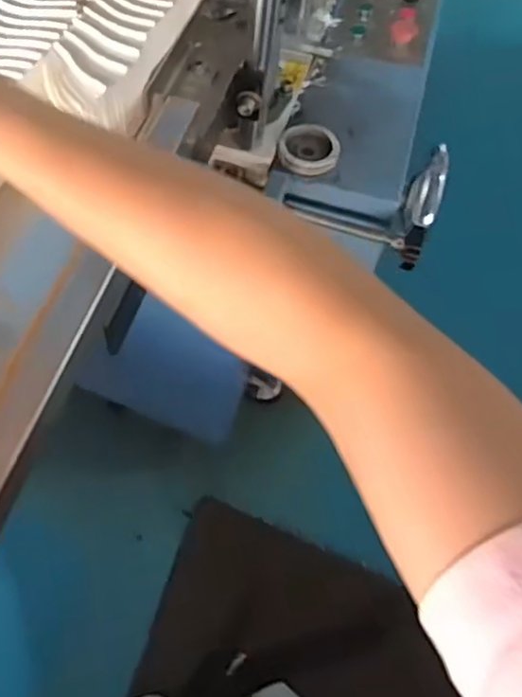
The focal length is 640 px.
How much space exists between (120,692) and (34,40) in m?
1.140

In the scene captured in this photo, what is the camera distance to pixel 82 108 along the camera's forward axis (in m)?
0.530

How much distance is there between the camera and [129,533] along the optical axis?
4.597ft

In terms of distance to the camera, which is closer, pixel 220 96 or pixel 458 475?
pixel 458 475

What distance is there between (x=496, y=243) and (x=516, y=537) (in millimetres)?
1486

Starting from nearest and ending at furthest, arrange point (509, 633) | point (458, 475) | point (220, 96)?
point (509, 633)
point (458, 475)
point (220, 96)

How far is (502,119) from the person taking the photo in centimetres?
156.5

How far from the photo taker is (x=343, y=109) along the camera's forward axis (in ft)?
2.923

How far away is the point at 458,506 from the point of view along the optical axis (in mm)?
250

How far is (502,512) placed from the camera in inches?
9.77

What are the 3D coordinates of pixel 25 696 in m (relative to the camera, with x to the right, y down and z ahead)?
(-0.425, 0.575, 1.241)

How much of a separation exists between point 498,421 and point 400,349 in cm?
3.9

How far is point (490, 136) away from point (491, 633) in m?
1.553

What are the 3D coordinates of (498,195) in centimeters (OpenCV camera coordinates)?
(54.0, -37.9, 159.0)

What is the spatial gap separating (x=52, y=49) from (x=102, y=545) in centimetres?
106.5

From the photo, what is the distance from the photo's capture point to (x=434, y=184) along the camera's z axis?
3.067 ft

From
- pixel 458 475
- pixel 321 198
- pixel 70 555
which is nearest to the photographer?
pixel 458 475

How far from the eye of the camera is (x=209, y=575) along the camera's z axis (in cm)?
135.8

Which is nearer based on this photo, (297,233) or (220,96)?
(297,233)

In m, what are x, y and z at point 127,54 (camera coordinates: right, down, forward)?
(-0.126, -0.282, 0.558)

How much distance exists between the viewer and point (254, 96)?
0.719 metres

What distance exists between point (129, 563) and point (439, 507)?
123.5 centimetres
